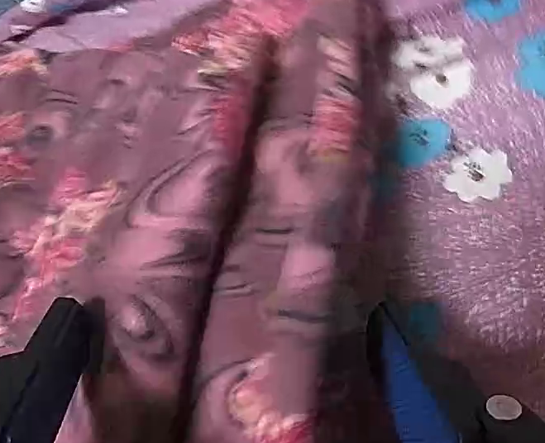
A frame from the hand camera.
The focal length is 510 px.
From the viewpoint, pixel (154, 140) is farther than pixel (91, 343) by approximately 3.8 cm.
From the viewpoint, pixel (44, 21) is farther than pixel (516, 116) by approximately 18.0 cm.
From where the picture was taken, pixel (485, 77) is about 15.1 cm away.
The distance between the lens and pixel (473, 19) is 16.1 cm.
